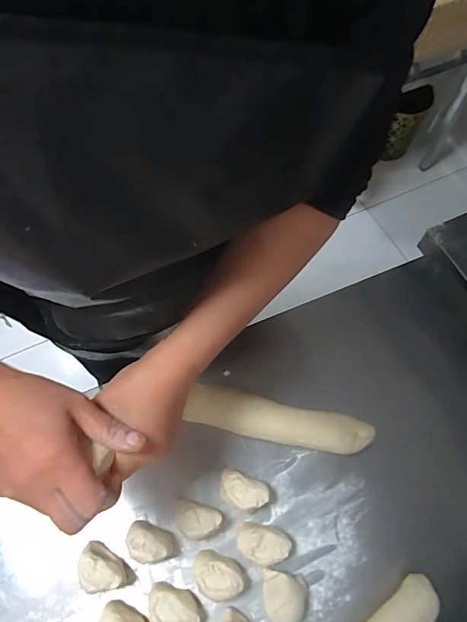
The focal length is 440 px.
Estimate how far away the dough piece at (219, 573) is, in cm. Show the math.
Edges: (192, 575), (244, 575)
Physical size ~ 5.5 cm
Apparent size = 244 - 192 = 52 px
Depth = focal length * physical size / apparent size = 440 * 5.5 / 52 = 46.5 cm
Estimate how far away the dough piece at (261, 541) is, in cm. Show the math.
Edges: (237, 543), (292, 543)
Physical size ~ 6.1 cm
Apparent size = 292 - 237 = 55 px
Depth = focal length * physical size / apparent size = 440 * 6.1 / 55 = 48.8 cm
